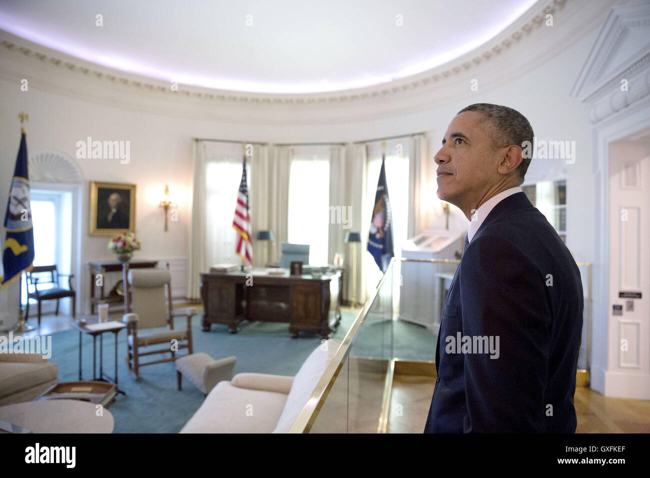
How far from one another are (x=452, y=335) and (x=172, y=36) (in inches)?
303

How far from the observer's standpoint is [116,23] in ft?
21.4

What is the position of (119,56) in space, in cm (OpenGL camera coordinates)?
(-416, 369, -784)

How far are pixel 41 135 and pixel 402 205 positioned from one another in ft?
23.6

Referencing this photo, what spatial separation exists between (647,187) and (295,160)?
692 cm

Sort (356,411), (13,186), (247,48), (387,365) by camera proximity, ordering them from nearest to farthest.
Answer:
(356,411) → (387,365) → (13,186) → (247,48)

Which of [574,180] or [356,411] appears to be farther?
[574,180]

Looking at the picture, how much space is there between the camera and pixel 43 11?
6230mm

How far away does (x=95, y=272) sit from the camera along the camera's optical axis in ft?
25.0

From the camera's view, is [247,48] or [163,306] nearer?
[163,306]

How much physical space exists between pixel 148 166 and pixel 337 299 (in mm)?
5260

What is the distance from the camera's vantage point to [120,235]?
8.00 m

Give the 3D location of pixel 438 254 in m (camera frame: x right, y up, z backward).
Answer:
(1.91, -0.26, -6.54)

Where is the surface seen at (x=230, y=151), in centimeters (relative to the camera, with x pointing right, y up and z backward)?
(-228, 210, -934)

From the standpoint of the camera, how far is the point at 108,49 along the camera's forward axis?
7539 millimetres

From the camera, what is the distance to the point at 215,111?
9.36 meters

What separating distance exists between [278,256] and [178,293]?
2.47 metres

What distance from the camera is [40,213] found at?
308 inches

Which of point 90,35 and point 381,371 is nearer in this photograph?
point 381,371

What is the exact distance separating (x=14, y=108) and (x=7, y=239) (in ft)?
8.44

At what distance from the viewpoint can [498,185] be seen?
1.15 metres

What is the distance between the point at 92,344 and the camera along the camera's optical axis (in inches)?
236

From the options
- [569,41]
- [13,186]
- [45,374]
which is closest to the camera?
[45,374]
